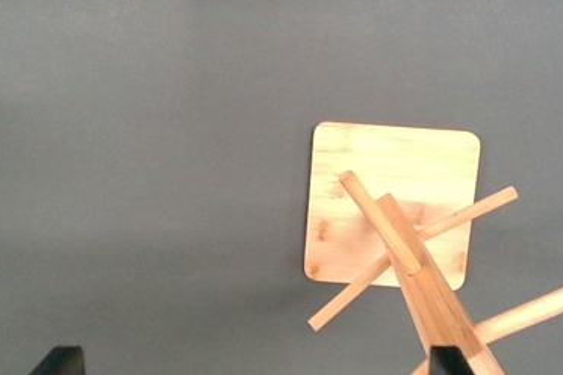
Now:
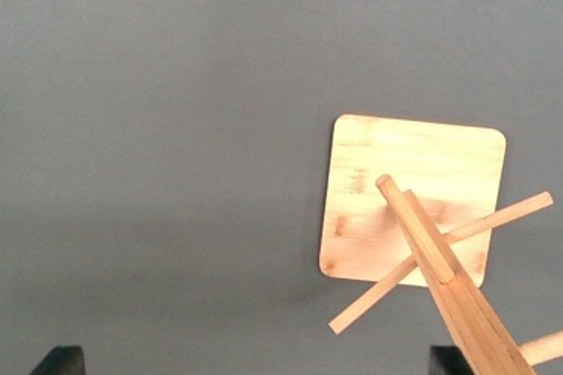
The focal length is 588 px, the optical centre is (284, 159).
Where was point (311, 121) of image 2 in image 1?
[291, 129]
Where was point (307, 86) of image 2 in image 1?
[287, 96]
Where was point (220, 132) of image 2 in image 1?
[204, 142]
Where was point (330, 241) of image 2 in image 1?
[314, 245]
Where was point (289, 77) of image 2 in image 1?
[269, 88]
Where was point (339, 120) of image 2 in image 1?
[318, 127]
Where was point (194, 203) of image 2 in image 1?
[181, 212]
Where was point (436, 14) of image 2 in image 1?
[408, 23]
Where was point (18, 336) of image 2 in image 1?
[14, 347]
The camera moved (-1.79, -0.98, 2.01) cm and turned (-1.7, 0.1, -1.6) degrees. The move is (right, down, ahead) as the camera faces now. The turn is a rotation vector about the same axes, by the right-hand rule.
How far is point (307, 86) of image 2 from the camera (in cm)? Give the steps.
Same point in image 1: (287, 96)
Lens distortion: small
Corrected for the turn = (287, 96) rotated by (1.7, -0.1, 1.6) degrees = (288, 78)
Parallax in x = 288 − 307 = -19 px
Pixels from centre = 288 − 284 = 4 px
Depth = (focal length × move right − pixels from centre × move ahead) / parallax = (588 × (-1.79) − 4 × 2.01) / (-19) = (-1052.52 − 8.04) / (-19) = -1060.56 / (-19) = 55.8 cm
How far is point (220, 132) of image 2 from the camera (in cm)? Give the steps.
Same point in image 1: (204, 142)
Lens distortion: small
Corrected for the turn = (204, 142) rotated by (1.7, -0.1, 1.6) degrees = (204, 122)
Parallax in x = 204 − 220 = -16 px
Pixels from centre = 204 − 284 = -80 px
Depth = (focal length × move right − pixels from centre × move ahead) / parallax = (588 × (-1.79) − (-80) × 2.01) / (-16) = (-1052.52 − (-160.8)) / (-16) = -891.72 / (-16) = 55.7 cm
